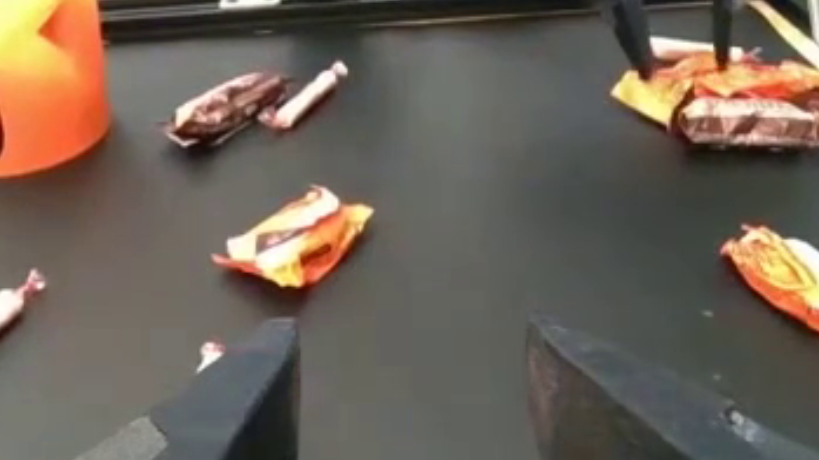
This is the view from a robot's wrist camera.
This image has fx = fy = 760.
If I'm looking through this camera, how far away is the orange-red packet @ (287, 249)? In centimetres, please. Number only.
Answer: 36.1
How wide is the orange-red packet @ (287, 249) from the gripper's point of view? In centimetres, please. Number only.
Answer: 4.1
